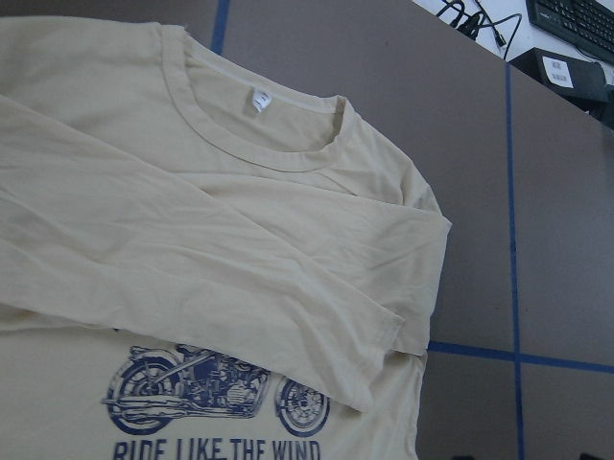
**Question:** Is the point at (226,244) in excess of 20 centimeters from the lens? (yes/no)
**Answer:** yes

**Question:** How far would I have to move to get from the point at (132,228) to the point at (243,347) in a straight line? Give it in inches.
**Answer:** 4.6 inches

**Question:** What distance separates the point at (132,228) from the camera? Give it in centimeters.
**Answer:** 31.2 centimeters

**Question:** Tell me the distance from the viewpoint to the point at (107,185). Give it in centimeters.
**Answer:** 31.0 centimeters

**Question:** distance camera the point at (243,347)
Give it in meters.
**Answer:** 0.336 meters

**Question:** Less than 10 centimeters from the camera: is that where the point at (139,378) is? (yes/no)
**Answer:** no

